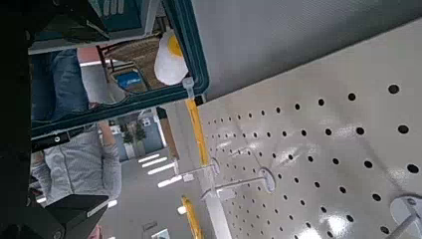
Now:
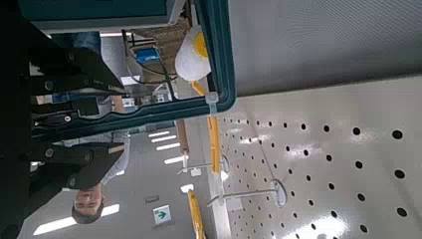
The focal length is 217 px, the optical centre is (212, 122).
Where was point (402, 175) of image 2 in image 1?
[362, 131]
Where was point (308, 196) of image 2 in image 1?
[292, 175]
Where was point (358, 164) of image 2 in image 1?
[328, 132]
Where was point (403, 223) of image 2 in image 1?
[371, 174]
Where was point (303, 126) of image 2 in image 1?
[278, 110]
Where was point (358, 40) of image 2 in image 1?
[311, 26]
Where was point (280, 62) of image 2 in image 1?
[250, 58]
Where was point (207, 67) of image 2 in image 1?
[183, 66]
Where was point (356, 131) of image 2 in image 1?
[321, 102]
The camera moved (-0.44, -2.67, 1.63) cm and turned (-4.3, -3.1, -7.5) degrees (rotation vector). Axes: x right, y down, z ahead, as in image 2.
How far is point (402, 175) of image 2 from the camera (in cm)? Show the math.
Match in image 1: (362, 131)
Lens distortion: small
With the camera's turn undone = (362, 131) rotated by (4.3, 3.1, 7.5) degrees = (378, 136)
Disparity in y = 136 - 175 = -39 px
Pixels from centre = 136 - 122 = 14 px
Depth = (focal length × move down - pixels from centre × move ahead) / disparity = (217 × (-2.67) - 14 × 1.63) / (-39) = (-579.39 - 22.82) / (-39) = -602.21 / (-39) = 15.4 cm
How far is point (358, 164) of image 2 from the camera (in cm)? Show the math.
Match in image 1: (328, 132)
Lens distortion: small
With the camera's turn undone = (328, 132) rotated by (4.3, 3.1, 7.5) degrees = (342, 132)
Disparity in y = 132 - 164 = -32 px
Pixels from centre = 132 - 122 = 10 px
Depth = (focal length × move down - pixels from centre × move ahead) / disparity = (217 × (-2.67) - 10 × 1.63) / (-32) = (-579.39 - 16.3) / (-32) = -595.69 / (-32) = 18.6 cm
